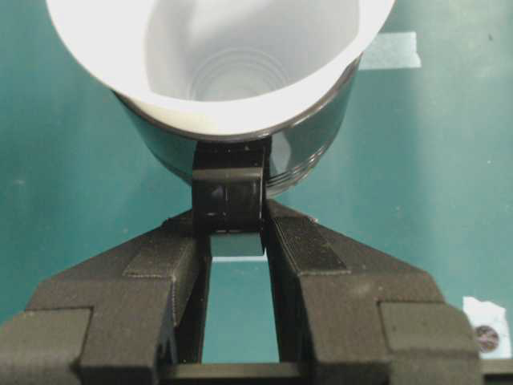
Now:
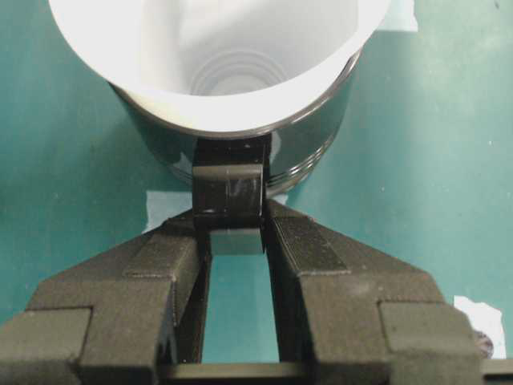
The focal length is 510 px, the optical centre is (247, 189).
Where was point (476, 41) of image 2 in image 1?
[473, 71]
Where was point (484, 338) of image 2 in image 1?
[490, 331]
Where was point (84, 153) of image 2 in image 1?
[142, 193]
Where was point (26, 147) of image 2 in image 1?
[93, 190]
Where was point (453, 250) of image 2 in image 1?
[460, 257]
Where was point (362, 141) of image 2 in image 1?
[376, 167]
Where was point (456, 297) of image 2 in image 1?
[464, 298]
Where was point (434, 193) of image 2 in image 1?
[442, 209]
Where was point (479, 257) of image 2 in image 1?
[483, 262]
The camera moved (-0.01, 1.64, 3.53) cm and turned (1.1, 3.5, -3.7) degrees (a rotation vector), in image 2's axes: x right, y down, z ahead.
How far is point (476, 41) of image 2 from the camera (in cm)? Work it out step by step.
Same point in image 1: (473, 71)
Lens distortion: small
Without the rotation = (473, 71) rotated by (-1.1, -3.5, 3.7) degrees = (442, 97)
Shift in y = 97 - 41 = 56 px
Pixels from centre = 97 - 189 = -92 px
Depth = (focal length * move down - pixels from centre * move ahead) / shift = (510 * 1.64 - (-92) * 3.53) / 56 = (836.4 - (-324.76)) / 56 = 1161.16 / 56 = 20.7 cm
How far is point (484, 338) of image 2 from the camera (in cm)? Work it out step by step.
Same point in image 1: (490, 331)
Lens distortion: small
Without the rotation = (490, 331) rotated by (-1.1, -3.5, 3.7) degrees = (444, 352)
Shift in x = 444 - 484 = -40 px
Pixels from centre = 444 - 247 = 197 px
Depth = (focal length * move right - pixels from centre * move ahead) / shift = (510 * (-0.01) - 197 * 3.53) / (-40) = (-5.1 - 695.41) / (-40) = -700.51 / (-40) = 17.5 cm
